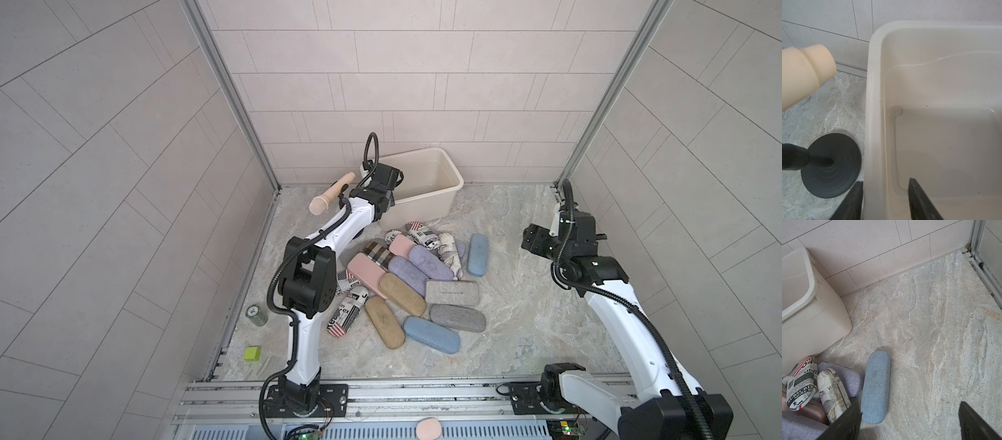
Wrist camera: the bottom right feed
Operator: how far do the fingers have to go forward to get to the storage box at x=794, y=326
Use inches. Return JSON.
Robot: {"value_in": 9}
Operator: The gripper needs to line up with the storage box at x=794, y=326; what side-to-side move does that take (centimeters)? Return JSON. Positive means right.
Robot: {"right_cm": -28}
